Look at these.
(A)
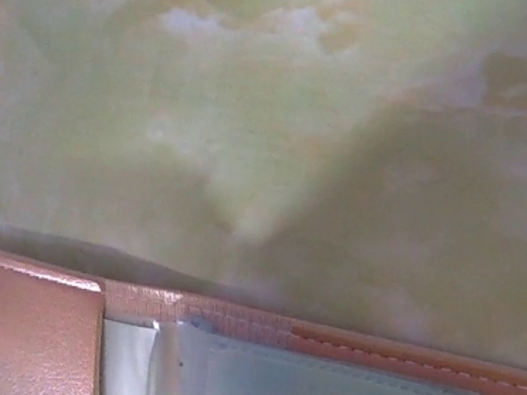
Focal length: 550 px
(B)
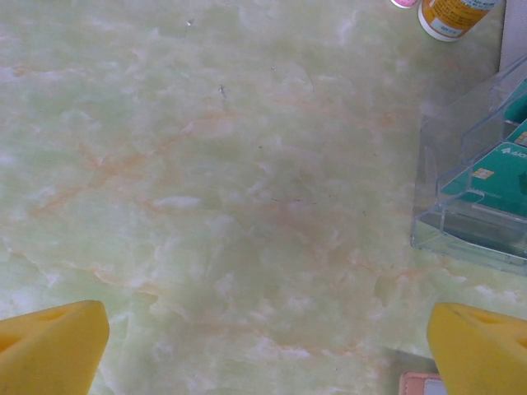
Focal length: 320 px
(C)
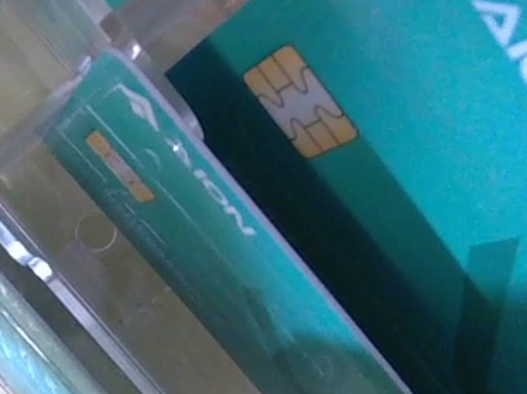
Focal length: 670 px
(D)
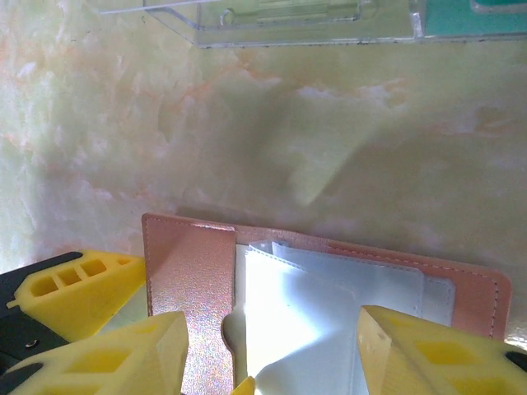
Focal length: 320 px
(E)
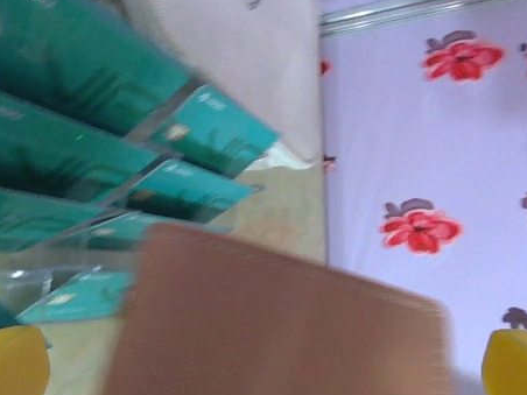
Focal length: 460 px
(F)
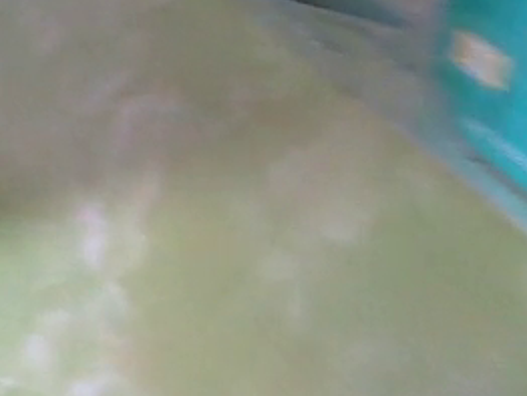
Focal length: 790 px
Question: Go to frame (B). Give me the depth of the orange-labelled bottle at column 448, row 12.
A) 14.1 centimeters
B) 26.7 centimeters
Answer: B

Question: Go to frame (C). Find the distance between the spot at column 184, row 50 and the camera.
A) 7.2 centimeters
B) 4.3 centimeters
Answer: A

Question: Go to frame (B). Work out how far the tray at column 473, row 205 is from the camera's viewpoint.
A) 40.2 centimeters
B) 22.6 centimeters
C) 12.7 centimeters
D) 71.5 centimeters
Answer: B

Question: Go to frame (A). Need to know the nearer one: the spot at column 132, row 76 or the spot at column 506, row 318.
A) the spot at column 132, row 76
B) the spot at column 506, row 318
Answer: B

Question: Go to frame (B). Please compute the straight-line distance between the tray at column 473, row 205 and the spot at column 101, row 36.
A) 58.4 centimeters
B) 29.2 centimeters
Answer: B

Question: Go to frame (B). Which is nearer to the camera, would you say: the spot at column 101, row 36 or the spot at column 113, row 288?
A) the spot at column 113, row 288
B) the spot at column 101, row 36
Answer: A

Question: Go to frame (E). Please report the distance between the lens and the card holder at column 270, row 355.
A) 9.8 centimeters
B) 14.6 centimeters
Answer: A

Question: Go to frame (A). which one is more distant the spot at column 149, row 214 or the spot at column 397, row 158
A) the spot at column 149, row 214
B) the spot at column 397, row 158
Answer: A

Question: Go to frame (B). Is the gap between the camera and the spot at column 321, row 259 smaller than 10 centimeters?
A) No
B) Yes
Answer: A

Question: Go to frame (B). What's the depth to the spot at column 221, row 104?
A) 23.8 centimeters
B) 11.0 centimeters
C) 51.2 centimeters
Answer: A

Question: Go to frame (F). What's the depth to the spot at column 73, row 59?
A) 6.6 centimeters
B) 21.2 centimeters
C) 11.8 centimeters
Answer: B

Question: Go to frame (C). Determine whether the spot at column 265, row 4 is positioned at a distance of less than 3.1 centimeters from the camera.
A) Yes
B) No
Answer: B

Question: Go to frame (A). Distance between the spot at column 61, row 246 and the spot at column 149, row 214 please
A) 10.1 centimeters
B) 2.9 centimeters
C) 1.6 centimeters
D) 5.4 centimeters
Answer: B

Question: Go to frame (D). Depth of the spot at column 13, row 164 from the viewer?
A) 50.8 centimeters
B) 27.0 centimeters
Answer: B

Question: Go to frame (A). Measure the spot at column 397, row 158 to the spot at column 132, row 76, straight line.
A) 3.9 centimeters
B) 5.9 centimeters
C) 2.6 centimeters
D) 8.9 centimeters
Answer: B

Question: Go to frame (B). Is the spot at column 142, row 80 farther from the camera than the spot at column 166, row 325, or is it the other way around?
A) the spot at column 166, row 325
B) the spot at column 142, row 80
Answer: B

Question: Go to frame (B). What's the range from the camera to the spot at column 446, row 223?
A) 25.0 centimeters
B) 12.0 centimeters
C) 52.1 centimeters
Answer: A

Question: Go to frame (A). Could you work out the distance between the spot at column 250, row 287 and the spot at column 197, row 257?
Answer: 1.3 centimeters

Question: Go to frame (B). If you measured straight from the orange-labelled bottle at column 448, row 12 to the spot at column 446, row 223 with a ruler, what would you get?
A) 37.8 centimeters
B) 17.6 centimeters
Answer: B

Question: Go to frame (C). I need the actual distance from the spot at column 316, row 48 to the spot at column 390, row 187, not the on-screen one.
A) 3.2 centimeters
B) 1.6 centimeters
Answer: B

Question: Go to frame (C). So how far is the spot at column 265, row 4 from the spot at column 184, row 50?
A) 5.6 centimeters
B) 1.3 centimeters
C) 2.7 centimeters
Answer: B

